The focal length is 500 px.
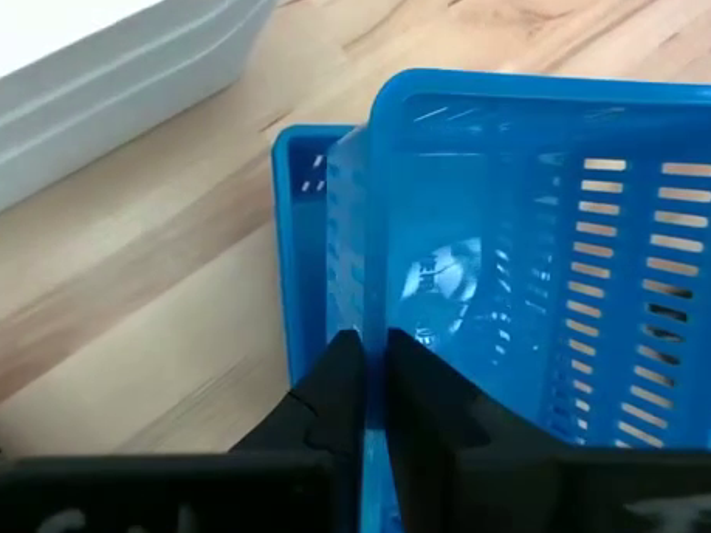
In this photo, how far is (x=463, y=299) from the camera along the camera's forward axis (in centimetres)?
17.4

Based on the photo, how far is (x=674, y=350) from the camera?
0.510 feet

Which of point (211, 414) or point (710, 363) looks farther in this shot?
point (211, 414)

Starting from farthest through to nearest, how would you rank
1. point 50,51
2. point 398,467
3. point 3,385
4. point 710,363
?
point 3,385 → point 710,363 → point 50,51 → point 398,467

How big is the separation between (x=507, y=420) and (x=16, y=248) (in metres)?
0.213

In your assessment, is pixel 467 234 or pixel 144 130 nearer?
pixel 467 234

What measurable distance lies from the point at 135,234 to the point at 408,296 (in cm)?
12.9

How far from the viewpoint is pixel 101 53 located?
0.440 ft

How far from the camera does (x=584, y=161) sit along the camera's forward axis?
17.2cm

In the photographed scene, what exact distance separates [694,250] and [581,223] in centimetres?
3.4

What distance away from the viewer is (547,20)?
0.307 meters

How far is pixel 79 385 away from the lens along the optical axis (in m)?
0.204

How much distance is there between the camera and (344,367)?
0.085 metres

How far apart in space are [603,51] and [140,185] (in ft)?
0.932

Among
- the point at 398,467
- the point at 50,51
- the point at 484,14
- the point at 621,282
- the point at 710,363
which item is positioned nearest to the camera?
the point at 398,467

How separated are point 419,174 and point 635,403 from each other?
10.1 centimetres

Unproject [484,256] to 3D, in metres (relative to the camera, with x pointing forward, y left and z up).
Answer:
(0.175, -0.043, 0.003)

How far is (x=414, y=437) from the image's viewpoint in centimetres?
7.4

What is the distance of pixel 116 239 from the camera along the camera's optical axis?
0.215 metres

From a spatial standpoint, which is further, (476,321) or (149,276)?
(149,276)

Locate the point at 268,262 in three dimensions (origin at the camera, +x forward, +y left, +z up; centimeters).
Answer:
(23.6, 4.2, 0.2)

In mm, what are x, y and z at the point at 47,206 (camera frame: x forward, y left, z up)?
(207, 134, 26)

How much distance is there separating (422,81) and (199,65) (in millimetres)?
130
